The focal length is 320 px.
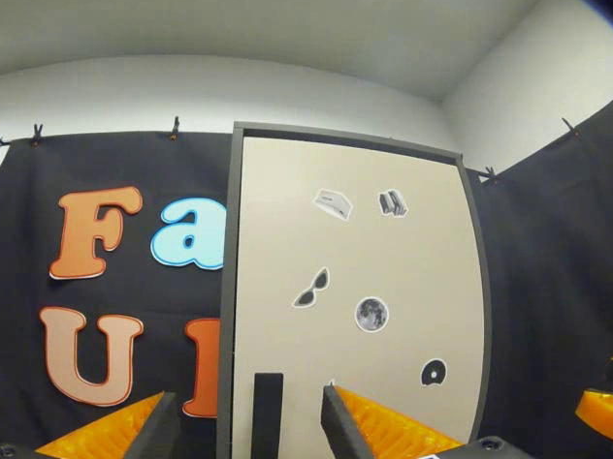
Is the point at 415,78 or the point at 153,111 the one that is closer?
the point at 153,111

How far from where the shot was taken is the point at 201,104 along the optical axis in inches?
60.79

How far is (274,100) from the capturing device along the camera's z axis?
169.1 centimetres

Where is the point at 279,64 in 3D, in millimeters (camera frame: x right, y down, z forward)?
(-122, -1282, 1839)

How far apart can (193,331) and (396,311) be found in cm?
51.6

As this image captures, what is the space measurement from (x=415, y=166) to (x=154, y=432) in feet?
1.572

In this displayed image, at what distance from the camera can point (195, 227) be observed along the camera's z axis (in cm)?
80.2

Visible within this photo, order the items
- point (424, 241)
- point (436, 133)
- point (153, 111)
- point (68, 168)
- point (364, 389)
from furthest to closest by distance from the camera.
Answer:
1. point (436, 133)
2. point (153, 111)
3. point (68, 168)
4. point (424, 241)
5. point (364, 389)

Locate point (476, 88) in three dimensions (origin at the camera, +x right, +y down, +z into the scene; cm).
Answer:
(127.9, -115.3, 177.8)

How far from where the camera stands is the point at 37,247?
0.630 metres

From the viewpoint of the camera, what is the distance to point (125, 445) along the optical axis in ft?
0.237

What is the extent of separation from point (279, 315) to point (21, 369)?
32.61 inches

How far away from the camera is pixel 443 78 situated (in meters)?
1.943

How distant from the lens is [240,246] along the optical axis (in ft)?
1.115

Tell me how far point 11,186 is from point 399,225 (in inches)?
42.58

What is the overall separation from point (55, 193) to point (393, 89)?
2.210m

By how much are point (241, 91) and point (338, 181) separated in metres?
1.561

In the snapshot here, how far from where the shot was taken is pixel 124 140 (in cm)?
88.7

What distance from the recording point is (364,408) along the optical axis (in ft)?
0.387

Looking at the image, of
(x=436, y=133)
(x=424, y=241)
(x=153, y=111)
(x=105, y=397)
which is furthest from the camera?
(x=436, y=133)

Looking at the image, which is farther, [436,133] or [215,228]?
[436,133]

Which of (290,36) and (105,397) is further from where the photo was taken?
(290,36)

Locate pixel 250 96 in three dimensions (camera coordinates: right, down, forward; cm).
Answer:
(-29.0, -89.4, 164.9)
